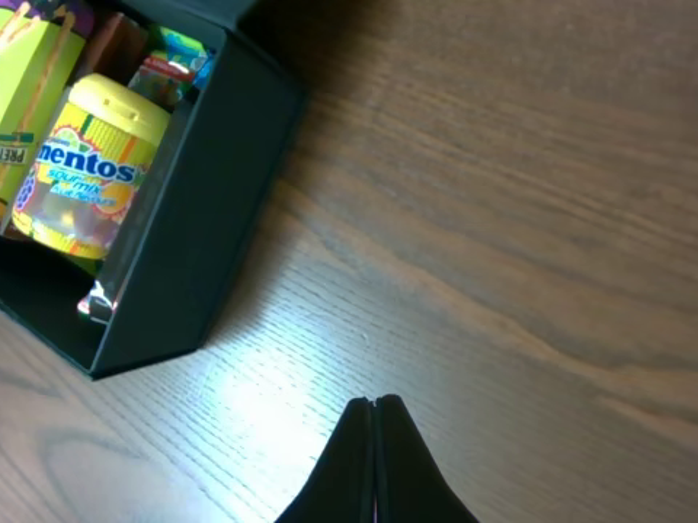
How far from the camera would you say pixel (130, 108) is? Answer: 9.7 inches
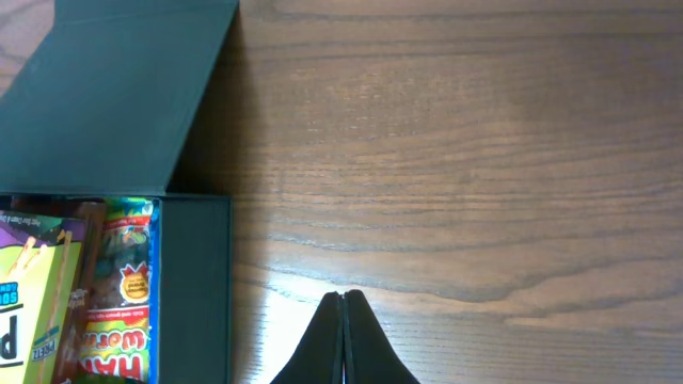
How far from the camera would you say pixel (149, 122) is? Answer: 9.6 inches
